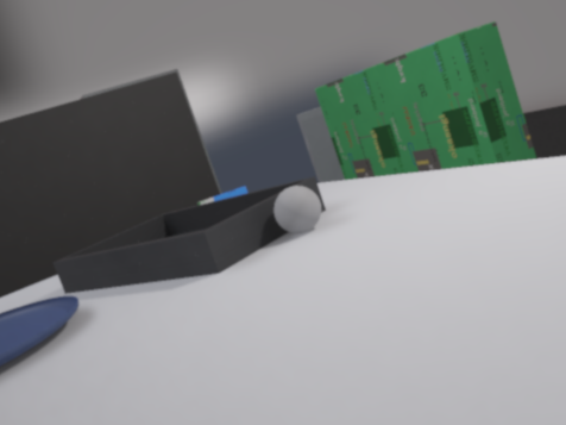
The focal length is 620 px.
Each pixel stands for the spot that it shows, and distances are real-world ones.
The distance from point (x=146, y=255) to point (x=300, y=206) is 0.14 m.
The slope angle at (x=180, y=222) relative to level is 90°.
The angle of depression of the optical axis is 9°.
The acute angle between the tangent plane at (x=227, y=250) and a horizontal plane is 90°.
